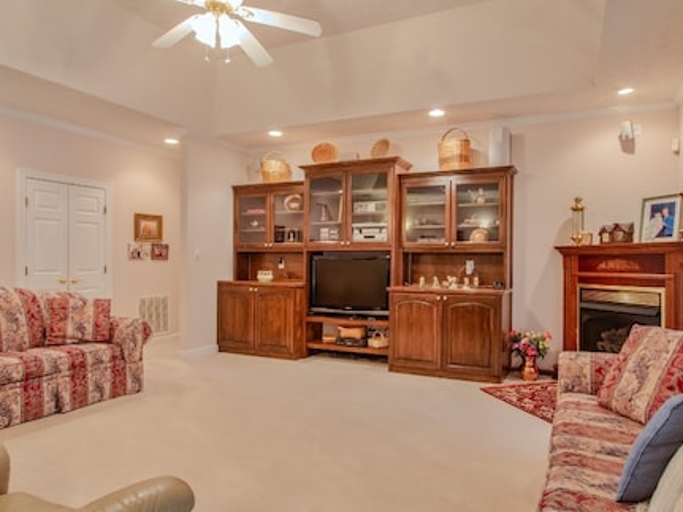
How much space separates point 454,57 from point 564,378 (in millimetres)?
3235

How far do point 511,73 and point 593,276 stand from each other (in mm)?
2042

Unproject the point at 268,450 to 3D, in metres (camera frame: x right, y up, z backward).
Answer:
(-0.45, -1.22, -2.89)

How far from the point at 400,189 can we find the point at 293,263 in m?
1.86

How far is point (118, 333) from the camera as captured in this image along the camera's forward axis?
4123 mm

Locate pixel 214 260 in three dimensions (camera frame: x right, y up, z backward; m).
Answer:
(-1.64, -0.07, -6.09)

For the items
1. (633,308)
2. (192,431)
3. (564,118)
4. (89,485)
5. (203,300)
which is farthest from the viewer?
(203,300)

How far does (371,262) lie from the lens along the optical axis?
17.4 ft

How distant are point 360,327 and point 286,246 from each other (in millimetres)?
1423

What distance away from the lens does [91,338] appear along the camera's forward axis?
4.12 meters

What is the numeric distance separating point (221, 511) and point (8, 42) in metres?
3.95

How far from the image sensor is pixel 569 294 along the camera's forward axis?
4.25 meters

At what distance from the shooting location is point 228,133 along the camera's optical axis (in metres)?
5.80

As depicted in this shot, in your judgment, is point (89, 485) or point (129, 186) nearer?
point (89, 485)

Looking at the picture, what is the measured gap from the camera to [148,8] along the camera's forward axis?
4.52 metres

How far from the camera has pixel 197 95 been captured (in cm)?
555

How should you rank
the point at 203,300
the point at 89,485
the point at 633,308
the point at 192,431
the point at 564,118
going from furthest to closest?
the point at 203,300 → the point at 564,118 → the point at 633,308 → the point at 192,431 → the point at 89,485

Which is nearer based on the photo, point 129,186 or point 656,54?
point 656,54

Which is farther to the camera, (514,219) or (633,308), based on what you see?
(514,219)

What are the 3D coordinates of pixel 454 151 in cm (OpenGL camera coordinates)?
(122, 112, -488)

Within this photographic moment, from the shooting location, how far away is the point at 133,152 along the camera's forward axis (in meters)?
6.25

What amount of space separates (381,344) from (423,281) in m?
0.87

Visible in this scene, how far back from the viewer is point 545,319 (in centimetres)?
467
